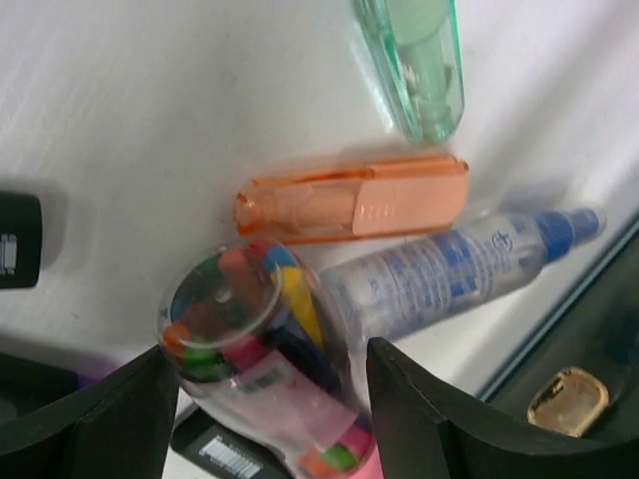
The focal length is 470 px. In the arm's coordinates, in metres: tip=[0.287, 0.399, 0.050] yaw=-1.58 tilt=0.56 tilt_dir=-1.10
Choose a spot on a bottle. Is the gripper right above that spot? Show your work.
Bottle: at (397, 291)
Spot straight below the gripper: (273, 350)
Offset right in the image ≈ 0.046 m
Offset up in the image ≈ 0.008 m
Image right, in the arm's axes = (cos(yaw), sin(yaw)) = (cos(-1.58), sin(-1.58)) = (-0.009, -1.000)
Image up, in the arm's axes = (-sin(yaw), cos(yaw)) = (1.000, -0.009)
Move = offset right × image right + offset up × image up = 0.046 × (-0.009, -1.000) + 0.008 × (1.000, -0.009) = (0.008, -0.046) m
Goal = tip + move = (0.287, 0.399) + (0.008, -0.046) = (0.295, 0.353) m
Length of the move = √(0.008² + (-0.046)²) = 0.047 m
Lined up (within 0.02 m)? 0.047 ≥ 0.02, so no
